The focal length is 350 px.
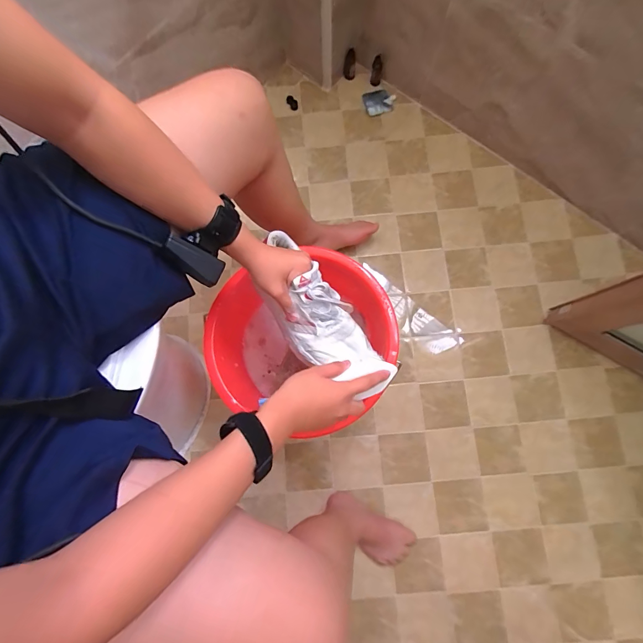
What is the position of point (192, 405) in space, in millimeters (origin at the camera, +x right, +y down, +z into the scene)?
(-289, 188, 775)

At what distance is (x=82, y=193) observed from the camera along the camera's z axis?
13.24 inches

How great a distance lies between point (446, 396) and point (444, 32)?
0.803m

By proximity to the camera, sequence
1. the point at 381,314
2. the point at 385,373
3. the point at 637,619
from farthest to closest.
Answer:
the point at 637,619
the point at 381,314
the point at 385,373

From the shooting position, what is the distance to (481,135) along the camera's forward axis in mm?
897

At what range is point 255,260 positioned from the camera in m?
0.427

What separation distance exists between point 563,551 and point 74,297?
39.02 inches

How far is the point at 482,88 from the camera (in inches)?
31.55

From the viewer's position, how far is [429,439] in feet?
2.571

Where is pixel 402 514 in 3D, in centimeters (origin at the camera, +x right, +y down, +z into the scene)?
(17.5, 41.9, 75.3)

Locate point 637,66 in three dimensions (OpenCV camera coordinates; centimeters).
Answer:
(54.7, -44.1, 60.0)

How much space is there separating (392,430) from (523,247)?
0.564 meters

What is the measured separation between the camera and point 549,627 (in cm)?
71.2

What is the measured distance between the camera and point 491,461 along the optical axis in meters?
0.772

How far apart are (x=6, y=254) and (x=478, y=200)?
0.933 metres

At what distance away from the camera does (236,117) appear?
426mm

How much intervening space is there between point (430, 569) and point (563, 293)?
2.303 ft

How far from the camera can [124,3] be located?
22.59 inches

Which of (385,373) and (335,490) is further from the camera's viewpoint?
(335,490)

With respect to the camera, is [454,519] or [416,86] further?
[416,86]

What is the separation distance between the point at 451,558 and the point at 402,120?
3.492ft

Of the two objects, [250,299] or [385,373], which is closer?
[385,373]

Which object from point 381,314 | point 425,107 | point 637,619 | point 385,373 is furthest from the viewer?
point 425,107
